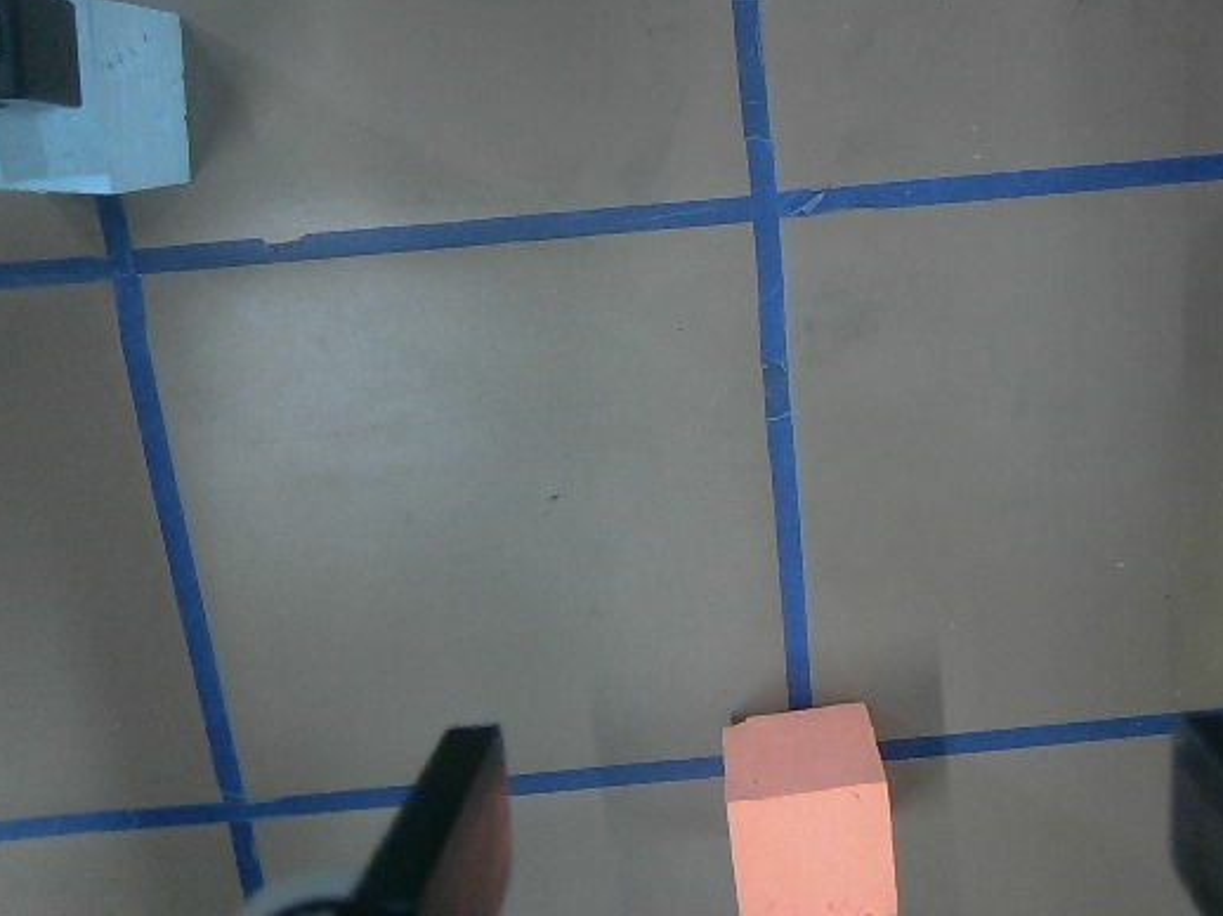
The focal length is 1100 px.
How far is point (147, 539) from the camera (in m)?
0.437
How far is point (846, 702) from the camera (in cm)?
46.6
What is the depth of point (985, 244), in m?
0.422
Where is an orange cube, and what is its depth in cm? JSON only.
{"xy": [808, 799], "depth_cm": 41.1}
